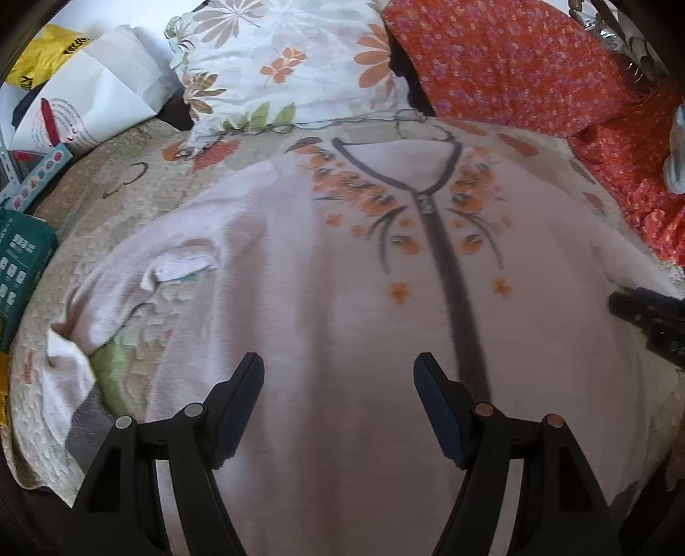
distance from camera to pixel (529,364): 128 millimeters.
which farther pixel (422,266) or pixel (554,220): Pixel (554,220).
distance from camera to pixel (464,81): 389 millimeters.
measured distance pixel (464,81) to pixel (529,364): 574 millimeters.
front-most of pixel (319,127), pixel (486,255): Pixel (486,255).
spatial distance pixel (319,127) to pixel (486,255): 338 millimeters.
